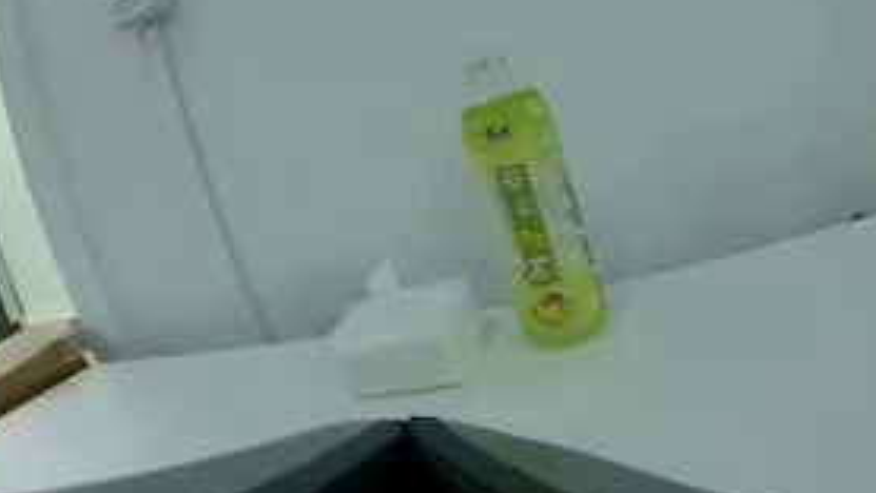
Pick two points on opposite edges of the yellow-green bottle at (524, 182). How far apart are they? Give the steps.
Actual size ≈ 18.0 cm
Opposite edges: (495, 92), (576, 342)
Apparent size = √((576 − 495)² + (342 − 92)²) = 263 px
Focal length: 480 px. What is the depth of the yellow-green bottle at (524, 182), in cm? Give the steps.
Depth = focal length × actual size / apparent size = 480 × 18.0 / 263 = 32.9 cm
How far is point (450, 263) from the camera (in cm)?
57.8
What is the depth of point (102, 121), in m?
0.67
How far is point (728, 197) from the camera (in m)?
0.48
